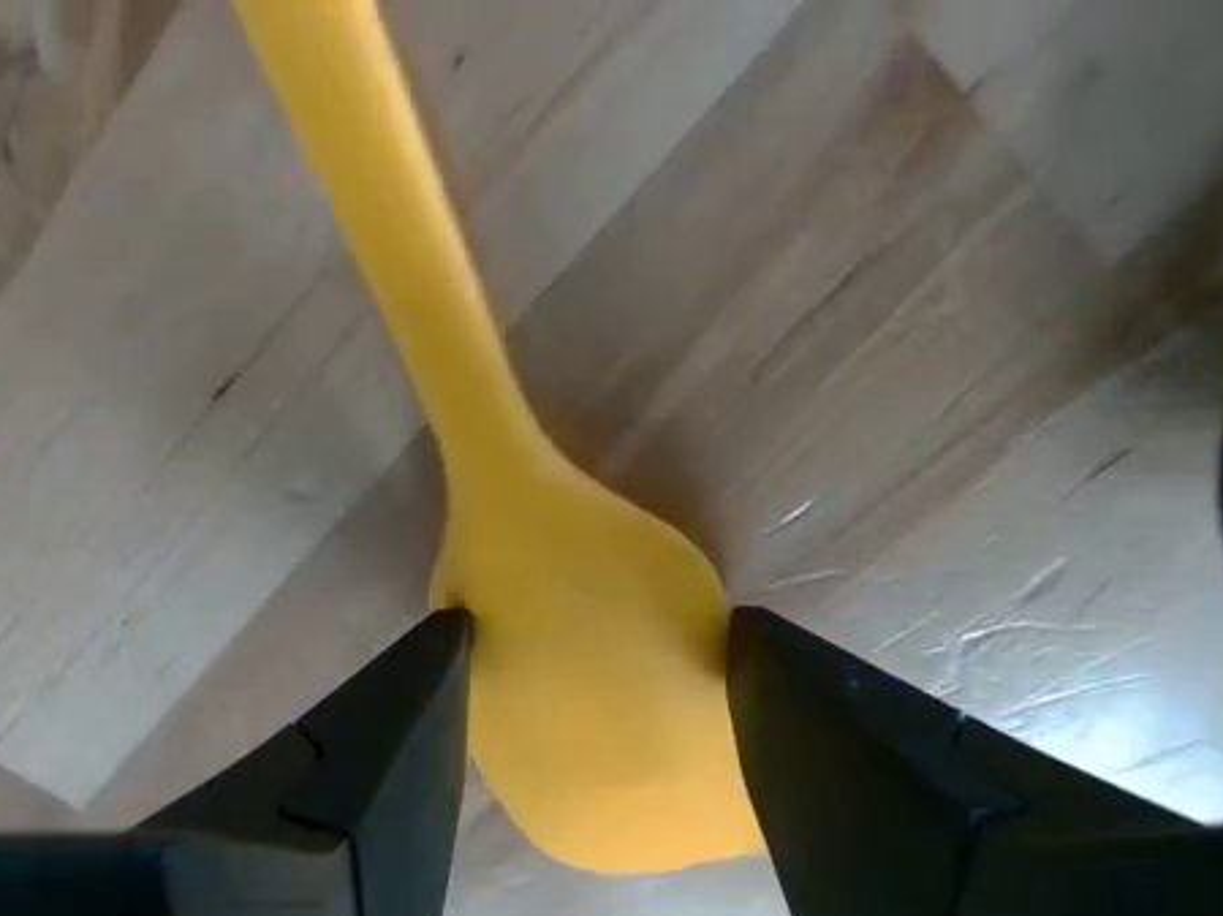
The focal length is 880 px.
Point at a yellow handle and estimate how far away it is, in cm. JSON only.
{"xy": [324, 50], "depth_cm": 7.8}
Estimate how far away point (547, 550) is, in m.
0.099
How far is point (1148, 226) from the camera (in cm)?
8.8
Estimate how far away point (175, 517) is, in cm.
10.2
